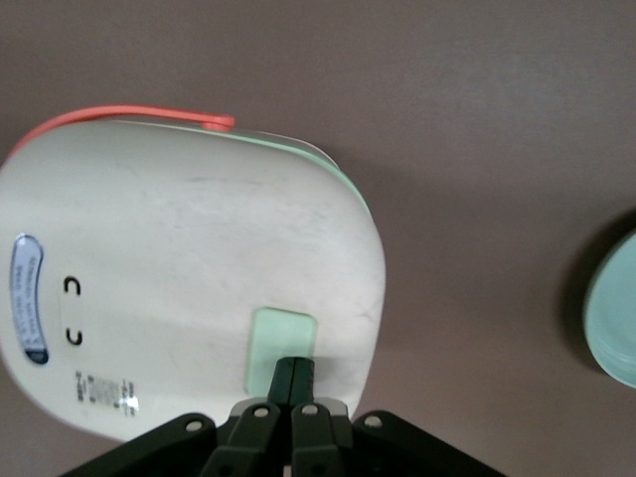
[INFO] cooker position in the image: [179, 258]
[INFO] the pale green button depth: 15.2cm
